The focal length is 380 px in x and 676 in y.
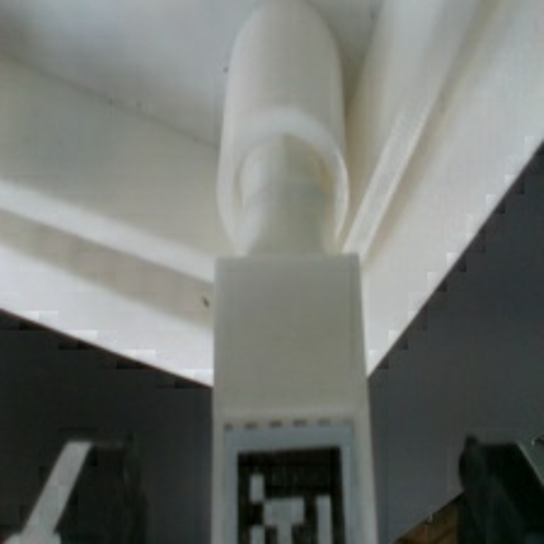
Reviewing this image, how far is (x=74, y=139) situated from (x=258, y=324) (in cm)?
6.5

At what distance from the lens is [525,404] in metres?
0.201

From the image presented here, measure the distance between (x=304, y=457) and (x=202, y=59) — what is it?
0.066 metres

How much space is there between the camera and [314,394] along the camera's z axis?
0.070 metres

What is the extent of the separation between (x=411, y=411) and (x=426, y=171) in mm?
134

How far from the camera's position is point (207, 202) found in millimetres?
109

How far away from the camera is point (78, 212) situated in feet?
0.326

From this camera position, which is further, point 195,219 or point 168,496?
point 168,496

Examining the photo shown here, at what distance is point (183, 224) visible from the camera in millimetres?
104

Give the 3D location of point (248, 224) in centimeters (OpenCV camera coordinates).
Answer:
(-0.6, -0.5, 8.4)

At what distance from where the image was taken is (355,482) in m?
0.068

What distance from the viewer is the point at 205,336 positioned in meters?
0.120

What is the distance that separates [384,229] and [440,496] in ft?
0.660

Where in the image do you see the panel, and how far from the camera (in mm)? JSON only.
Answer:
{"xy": [98, 207], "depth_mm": 100}

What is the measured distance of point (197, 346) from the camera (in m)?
0.123

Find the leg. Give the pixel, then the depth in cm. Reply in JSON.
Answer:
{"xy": [292, 292], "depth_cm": 7.3}

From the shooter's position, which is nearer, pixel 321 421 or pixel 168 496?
pixel 321 421

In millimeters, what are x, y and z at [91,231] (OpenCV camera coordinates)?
(-49, -5, 102)
